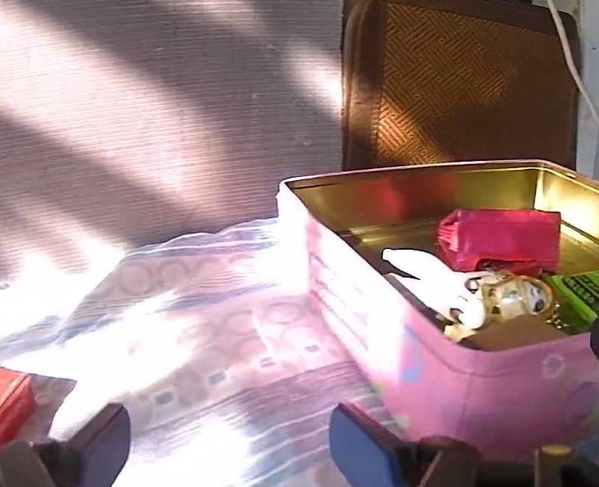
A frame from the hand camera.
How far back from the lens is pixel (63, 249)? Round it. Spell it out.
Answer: Eighteen inches.
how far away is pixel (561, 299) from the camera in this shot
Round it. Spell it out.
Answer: Fourteen inches.
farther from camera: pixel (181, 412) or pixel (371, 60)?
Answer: Pixel (371, 60).
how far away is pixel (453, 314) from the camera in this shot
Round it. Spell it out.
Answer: Fifteen inches.
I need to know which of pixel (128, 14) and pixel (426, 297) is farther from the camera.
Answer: Pixel (128, 14).
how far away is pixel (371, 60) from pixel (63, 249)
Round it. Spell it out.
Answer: Thirteen inches.
